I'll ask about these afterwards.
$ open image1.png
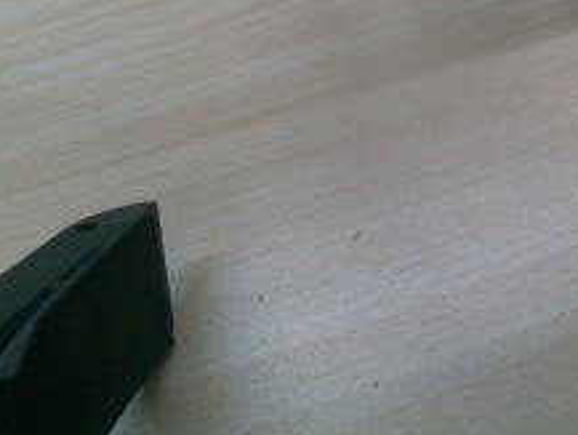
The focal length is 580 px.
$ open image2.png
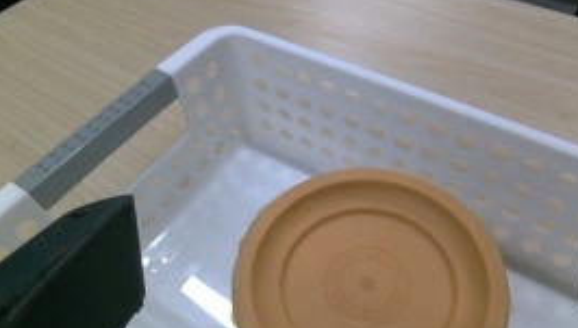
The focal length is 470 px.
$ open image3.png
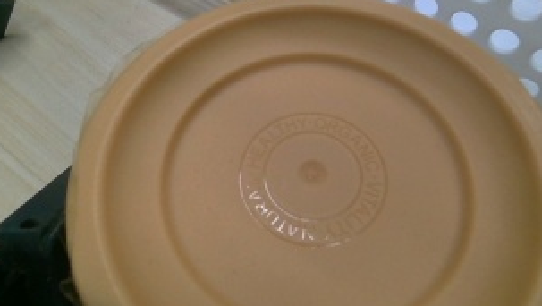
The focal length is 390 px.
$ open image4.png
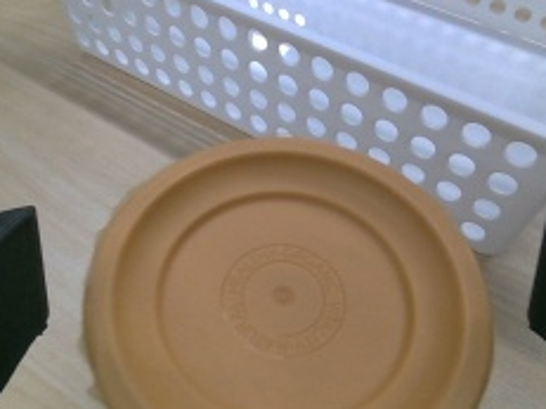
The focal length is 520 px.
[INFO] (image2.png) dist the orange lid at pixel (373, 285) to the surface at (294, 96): 13 centimetres.
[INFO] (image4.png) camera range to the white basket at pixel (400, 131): 18 centimetres.
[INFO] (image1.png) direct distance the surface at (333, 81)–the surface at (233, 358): 6 centimetres.
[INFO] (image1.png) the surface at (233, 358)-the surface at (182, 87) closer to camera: The surface at (233, 358).
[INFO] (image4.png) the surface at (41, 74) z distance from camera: 27 centimetres.
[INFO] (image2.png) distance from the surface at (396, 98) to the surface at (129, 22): 28 centimetres.
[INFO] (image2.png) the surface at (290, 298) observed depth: 14 centimetres.
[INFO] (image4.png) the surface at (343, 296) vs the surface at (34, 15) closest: The surface at (343, 296).
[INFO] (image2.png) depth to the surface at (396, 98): 21 centimetres.
